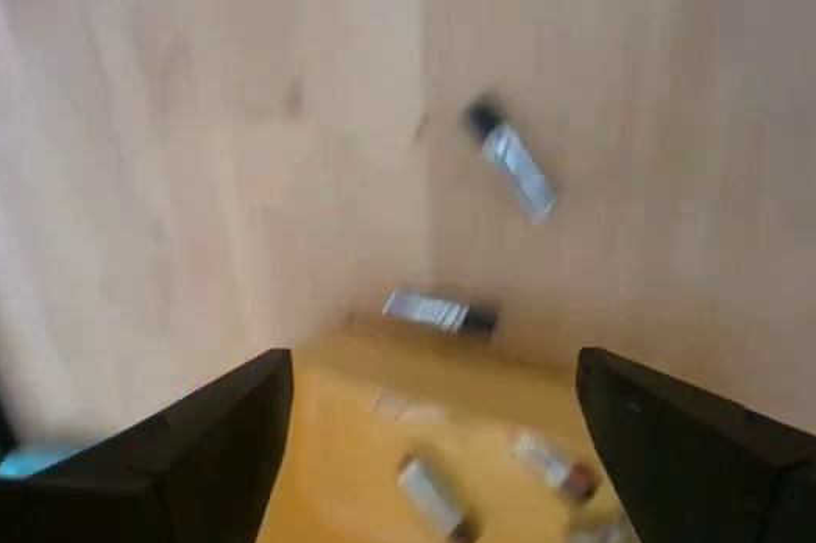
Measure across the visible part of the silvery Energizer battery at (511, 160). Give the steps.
Actual size ~ 4.6 cm
Edge pixels: (473, 103), (547, 214)
Size in pixels = sqrt((547 - 473)**2 + (214 - 103)**2) = 133 px
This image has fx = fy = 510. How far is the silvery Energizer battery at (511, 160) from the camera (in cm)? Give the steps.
Distance = focal length * actual size / size in pixels = 510 * 4.6 / 133 = 17.6 cm
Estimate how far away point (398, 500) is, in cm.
24.6
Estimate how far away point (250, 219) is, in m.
0.218
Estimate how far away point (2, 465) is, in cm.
32.5
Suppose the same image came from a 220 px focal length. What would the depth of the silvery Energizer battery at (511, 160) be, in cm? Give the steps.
Distance = focal length * actual size / size in pixels = 220 * 4.6 / 133 = 7.6 cm
